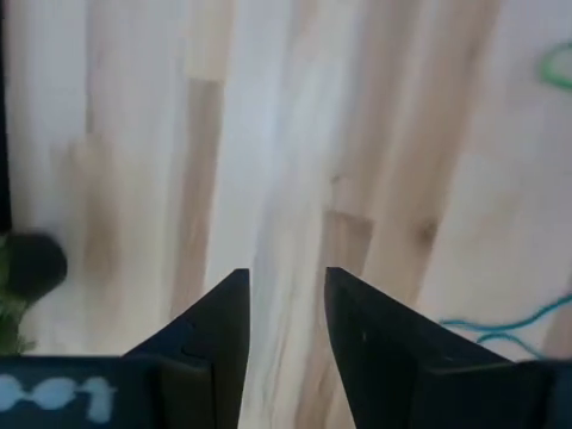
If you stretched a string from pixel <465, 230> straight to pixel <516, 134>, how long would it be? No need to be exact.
~71mm
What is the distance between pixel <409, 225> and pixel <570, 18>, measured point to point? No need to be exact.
~155mm
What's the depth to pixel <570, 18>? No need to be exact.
~242mm
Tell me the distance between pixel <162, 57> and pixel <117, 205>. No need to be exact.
~138mm
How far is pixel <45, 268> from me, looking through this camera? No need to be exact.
~351mm
